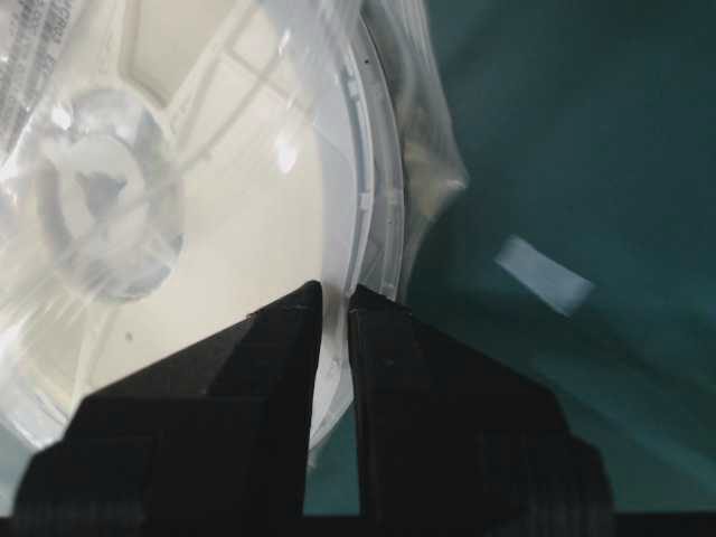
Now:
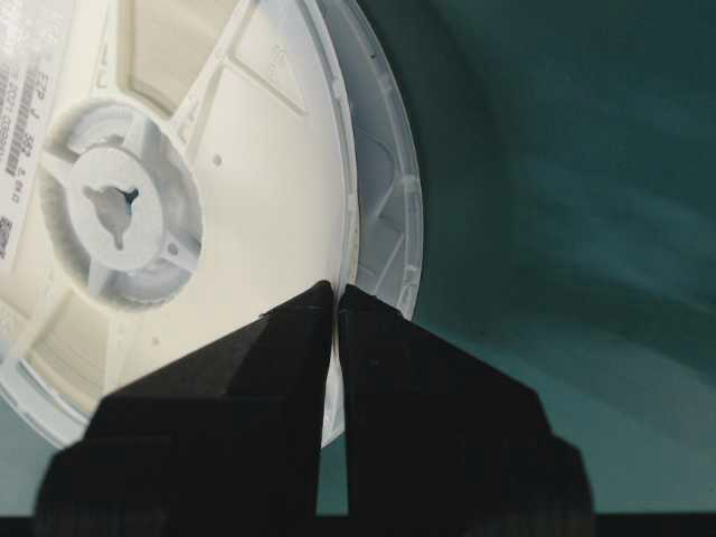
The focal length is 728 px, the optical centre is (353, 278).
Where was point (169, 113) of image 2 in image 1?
moved
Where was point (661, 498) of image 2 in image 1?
out of view
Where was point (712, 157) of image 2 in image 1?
out of view
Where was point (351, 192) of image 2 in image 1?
moved
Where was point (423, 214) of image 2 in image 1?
moved
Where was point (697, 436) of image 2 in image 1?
out of view
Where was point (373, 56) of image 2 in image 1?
moved
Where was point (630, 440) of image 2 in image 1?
out of view
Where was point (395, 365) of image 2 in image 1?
on the gripper
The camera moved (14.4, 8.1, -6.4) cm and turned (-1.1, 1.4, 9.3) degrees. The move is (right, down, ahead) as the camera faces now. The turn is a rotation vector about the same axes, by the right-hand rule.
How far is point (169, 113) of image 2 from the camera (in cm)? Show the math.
Match in image 1: it moved, so can't triangulate
Depth ≈ 17.4 cm
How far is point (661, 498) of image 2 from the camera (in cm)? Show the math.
Match in image 1: out of view, so can't triangulate
Depth ≈ 16.4 cm
